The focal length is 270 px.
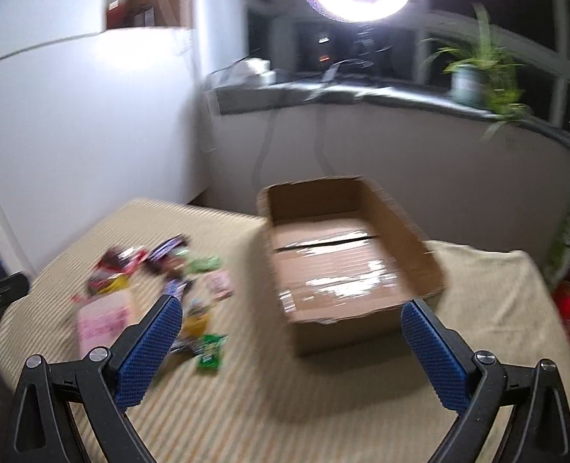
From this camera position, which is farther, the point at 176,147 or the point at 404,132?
the point at 176,147

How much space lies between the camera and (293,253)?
363mm

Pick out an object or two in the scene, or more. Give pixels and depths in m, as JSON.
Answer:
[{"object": "box", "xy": [345, 261], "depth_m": 0.348}, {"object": "snacks", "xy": [176, 288], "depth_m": 0.300}]

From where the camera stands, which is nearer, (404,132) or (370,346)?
(370,346)

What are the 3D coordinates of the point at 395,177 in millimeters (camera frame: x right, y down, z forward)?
(280, -137, 626)

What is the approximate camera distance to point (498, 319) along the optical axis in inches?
9.37

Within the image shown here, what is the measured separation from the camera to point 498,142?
47.1 centimetres

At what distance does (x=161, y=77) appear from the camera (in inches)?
21.28

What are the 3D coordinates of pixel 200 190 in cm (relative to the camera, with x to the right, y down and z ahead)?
(-27.6, -13.3, 82.7)

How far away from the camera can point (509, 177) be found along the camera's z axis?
498mm

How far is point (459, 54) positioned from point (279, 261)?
706mm

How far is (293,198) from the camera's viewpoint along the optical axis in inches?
16.64

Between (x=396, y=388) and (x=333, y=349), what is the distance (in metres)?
0.075

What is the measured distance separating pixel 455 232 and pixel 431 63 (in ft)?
2.968

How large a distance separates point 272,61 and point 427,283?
1.324 metres

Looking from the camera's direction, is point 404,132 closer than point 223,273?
No

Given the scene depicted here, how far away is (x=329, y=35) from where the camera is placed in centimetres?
109.1

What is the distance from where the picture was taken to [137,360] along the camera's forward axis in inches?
2.67
